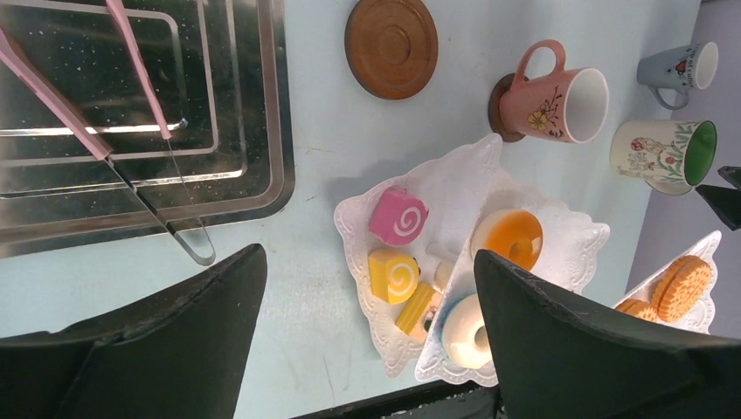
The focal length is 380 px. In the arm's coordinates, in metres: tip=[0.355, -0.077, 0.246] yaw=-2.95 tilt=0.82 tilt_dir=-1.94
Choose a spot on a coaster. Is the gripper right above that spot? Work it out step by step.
Coaster: pixel (390, 30)
Where the gripper would land: (245, 183)
Gap right in the image: about 0.155 m
Gap up in the image: about 0.148 m
Image right, in the arm's axes = (cos(yaw), sin(yaw)) = (cos(-2.95), sin(-2.95)) = (-0.982, -0.190)
Image up, in the arm's axes = (-sin(yaw), cos(yaw)) = (0.190, -0.982)
Move = gap right * image right + gap up * image up = 0.155 * (-0.982, -0.190) + 0.148 * (0.190, -0.982) = (-0.124, -0.175) m
Target = tip + move = (0.355, -0.077) + (-0.124, -0.175) = (0.231, -0.252) m
Length of the move = sqrt((-0.124)^2 + (-0.175)^2) = 0.214 m
Lined up (within 0.02 m)? 0.214 >= 0.02, so no
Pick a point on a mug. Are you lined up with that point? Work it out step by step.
Mug: pixel (551, 105)
Where the gripper would land: (245, 183)
Gap right in the image: about 0.311 m
Gap up in the image: about 0.074 m
Image right, in the arm's axes = (cos(yaw), sin(yaw)) = (cos(-2.95), sin(-2.95)) = (-0.982, -0.190)
Image up, in the arm's axes = (-sin(yaw), cos(yaw)) = (0.190, -0.982)
Move = gap right * image right + gap up * image up = 0.311 * (-0.982, -0.190) + 0.074 * (0.190, -0.982) = (-0.291, -0.132) m
Target = tip + move = (0.355, -0.077) + (-0.291, -0.132) = (0.064, -0.209) m
Length of the move = sqrt((-0.291)^2 + (-0.132)^2) = 0.320 m
Lined up (within 0.02 m)? 0.320 >= 0.02, so no
